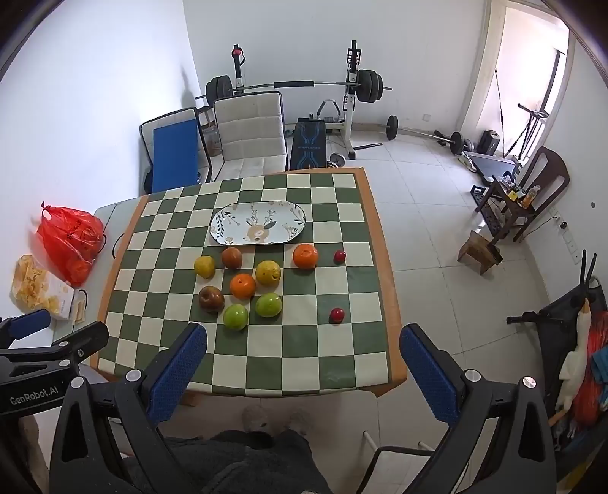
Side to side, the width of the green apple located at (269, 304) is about 0.057 metres.
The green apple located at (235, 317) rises 0.045 metres from the table.
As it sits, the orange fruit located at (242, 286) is 0.046 metres tall.
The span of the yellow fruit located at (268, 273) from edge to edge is 0.057 metres.
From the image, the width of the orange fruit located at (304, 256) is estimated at 0.061 metres.
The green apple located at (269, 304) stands 0.043 metres high.
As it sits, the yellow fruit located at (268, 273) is 0.051 metres tall.
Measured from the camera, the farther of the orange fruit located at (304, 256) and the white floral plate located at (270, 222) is the white floral plate.
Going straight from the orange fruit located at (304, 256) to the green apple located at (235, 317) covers 0.214 metres.
